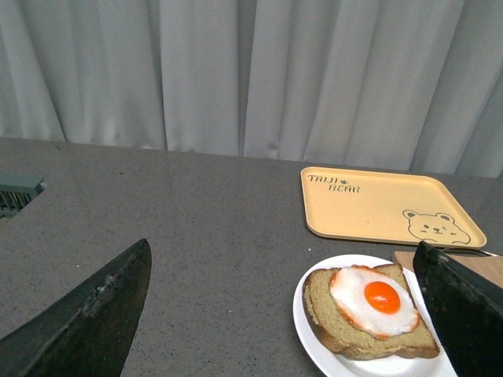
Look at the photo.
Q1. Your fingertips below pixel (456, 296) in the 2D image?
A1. No

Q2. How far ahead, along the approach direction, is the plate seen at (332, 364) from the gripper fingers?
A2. Approx. 11.4 cm

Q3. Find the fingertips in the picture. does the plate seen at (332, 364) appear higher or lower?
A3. Lower

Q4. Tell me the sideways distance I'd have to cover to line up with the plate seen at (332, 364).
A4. 7.6 cm right

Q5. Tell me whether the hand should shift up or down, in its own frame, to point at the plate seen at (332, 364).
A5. Down

